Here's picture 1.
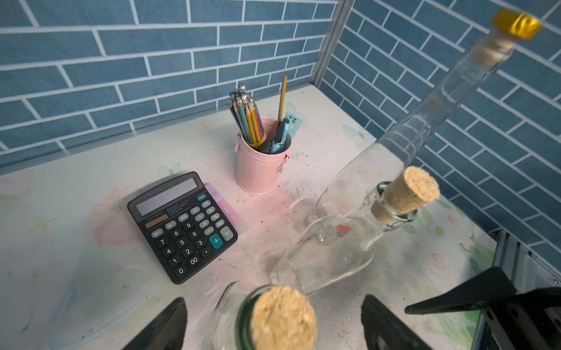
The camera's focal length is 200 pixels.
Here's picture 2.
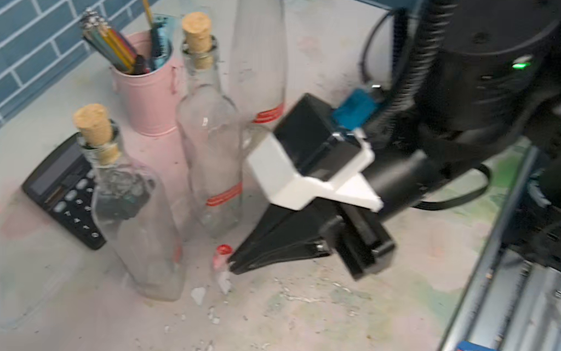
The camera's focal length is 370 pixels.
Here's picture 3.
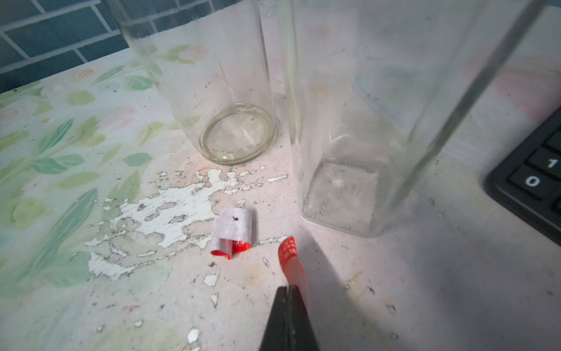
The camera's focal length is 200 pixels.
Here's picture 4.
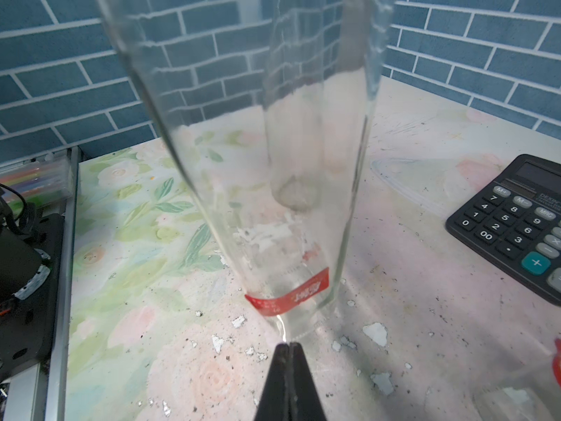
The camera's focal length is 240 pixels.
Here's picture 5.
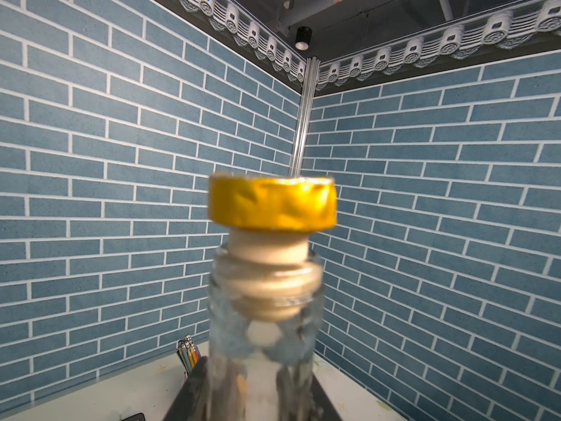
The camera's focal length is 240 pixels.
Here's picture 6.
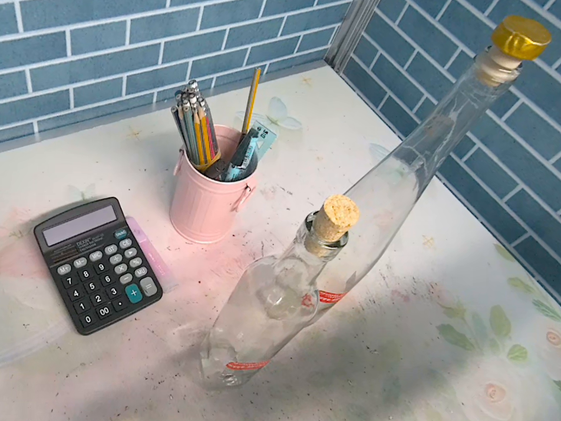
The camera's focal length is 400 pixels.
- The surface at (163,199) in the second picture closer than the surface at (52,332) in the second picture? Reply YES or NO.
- YES
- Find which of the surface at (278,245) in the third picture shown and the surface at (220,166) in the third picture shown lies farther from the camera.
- the surface at (220,166) in the third picture shown
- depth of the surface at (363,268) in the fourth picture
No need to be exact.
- 25 centimetres
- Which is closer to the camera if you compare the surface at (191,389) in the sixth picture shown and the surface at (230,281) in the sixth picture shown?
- the surface at (191,389) in the sixth picture shown
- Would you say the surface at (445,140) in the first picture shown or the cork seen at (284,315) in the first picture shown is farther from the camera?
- the surface at (445,140) in the first picture shown
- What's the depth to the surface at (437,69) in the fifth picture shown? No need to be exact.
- 67 centimetres
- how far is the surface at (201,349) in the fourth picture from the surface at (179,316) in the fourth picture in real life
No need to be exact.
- 4 centimetres
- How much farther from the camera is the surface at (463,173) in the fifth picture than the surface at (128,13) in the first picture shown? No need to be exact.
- 33 centimetres
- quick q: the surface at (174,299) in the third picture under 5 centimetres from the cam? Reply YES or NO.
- NO
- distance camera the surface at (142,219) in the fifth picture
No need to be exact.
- 55 centimetres
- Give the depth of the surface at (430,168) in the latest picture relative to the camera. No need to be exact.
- 37 centimetres
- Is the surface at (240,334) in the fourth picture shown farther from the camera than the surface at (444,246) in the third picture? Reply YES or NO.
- YES
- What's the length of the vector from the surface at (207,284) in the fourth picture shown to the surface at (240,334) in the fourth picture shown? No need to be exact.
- 6 centimetres
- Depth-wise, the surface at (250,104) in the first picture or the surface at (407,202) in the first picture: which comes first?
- the surface at (407,202) in the first picture
